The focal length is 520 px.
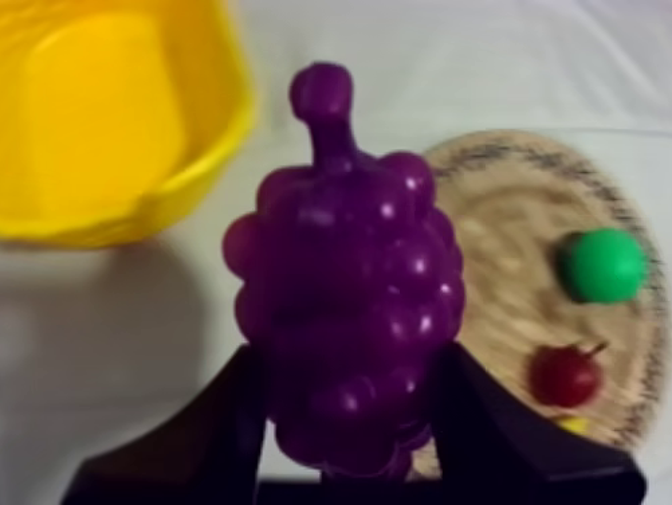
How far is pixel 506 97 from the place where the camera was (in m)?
0.455

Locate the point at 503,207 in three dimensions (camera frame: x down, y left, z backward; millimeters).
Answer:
(-38, -142, -424)

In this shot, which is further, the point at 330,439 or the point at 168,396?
the point at 168,396

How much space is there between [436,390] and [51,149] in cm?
35.3

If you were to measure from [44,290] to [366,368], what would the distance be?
0.308m

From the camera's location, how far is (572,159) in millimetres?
441

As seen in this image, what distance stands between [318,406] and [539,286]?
1.140 ft

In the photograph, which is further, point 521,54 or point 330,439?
point 521,54

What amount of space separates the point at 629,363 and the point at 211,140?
0.408 m

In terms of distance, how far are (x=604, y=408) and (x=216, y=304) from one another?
0.342 metres

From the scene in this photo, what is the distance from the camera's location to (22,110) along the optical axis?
1.137ft

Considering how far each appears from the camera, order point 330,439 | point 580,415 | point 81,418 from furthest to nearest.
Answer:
point 580,415, point 81,418, point 330,439

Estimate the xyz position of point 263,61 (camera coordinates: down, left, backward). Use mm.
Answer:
(-159, 60, -409)

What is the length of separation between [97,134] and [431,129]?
0.894 feet

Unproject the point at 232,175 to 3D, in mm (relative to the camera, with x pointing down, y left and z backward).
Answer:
(-58, 77, -383)

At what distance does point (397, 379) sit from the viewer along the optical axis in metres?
0.117

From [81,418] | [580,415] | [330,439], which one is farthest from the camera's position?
[580,415]

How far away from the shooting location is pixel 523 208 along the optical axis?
42.8 cm

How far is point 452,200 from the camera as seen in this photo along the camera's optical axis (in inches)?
16.12

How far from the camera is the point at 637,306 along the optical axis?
431 millimetres

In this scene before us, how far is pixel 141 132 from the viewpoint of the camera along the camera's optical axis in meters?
0.370

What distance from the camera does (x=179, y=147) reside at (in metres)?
0.373
